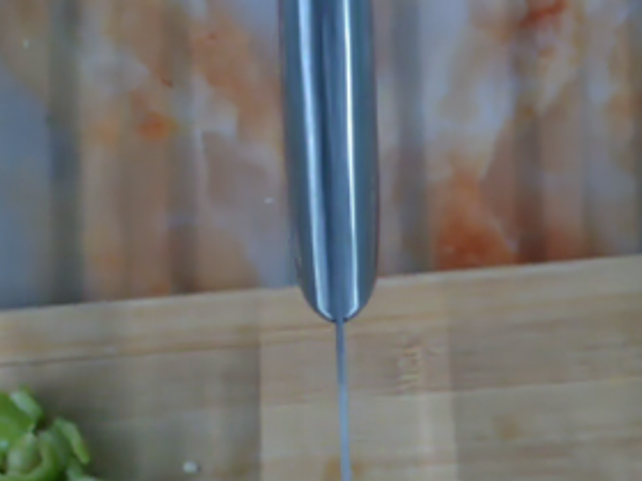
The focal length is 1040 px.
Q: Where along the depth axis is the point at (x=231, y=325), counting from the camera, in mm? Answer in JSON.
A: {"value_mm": 340}
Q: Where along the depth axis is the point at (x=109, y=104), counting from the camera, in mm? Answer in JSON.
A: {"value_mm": 373}
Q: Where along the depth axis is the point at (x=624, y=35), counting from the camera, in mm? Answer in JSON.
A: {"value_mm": 361}
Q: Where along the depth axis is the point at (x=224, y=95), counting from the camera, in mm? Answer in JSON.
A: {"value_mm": 370}
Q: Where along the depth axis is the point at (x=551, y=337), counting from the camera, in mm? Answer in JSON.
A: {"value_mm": 331}
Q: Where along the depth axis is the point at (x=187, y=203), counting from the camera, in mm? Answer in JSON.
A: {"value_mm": 365}
